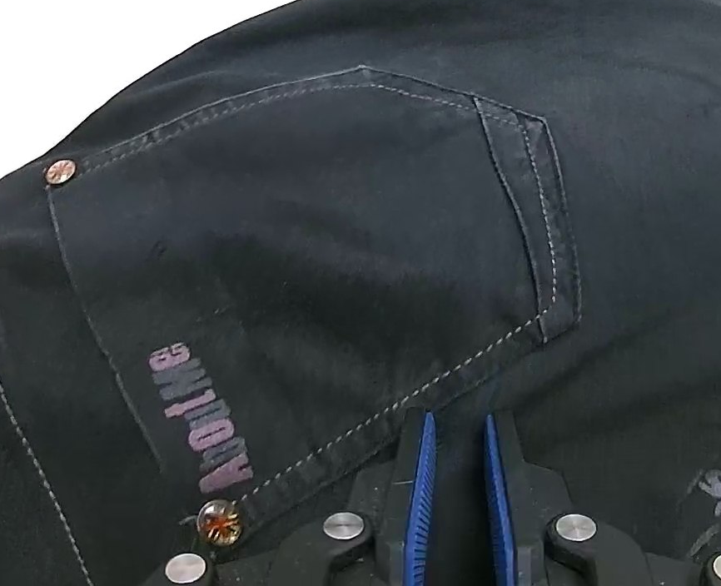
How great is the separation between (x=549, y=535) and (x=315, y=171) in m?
0.115

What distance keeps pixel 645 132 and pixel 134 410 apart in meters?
0.184

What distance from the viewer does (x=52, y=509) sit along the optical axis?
0.346ft

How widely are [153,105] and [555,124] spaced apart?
0.138m

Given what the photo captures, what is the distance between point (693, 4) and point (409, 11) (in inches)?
5.85

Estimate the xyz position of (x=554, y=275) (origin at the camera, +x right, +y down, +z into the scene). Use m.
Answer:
(0.054, -0.005, 0.137)

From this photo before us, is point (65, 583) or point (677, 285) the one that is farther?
point (677, 285)

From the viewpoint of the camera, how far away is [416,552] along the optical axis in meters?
0.075

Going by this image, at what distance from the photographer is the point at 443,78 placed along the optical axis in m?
0.171

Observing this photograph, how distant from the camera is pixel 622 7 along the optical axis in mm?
189

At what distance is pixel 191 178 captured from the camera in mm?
148

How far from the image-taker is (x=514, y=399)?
0.411ft

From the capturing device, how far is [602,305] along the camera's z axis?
0.134 meters

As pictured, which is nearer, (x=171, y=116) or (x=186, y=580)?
(x=186, y=580)

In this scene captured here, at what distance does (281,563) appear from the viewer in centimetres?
7.0

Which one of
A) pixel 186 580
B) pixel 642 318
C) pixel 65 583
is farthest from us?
pixel 642 318

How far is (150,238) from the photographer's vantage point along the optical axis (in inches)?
5.44

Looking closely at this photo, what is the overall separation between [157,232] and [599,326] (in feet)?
0.412

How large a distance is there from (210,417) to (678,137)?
0.584 feet

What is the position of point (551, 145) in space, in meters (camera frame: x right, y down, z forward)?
(0.060, -0.048, 0.155)

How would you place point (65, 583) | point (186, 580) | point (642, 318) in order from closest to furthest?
point (186, 580) → point (65, 583) → point (642, 318)

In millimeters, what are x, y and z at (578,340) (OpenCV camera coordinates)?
(58, 13, 130)
